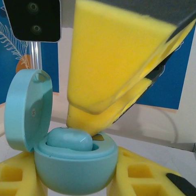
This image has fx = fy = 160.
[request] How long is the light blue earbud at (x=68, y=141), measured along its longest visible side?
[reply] 2.0 centimeters
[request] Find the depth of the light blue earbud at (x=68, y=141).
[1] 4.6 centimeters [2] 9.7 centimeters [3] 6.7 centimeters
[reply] 3
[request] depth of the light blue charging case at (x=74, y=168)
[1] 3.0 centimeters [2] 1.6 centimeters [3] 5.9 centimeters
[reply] 3
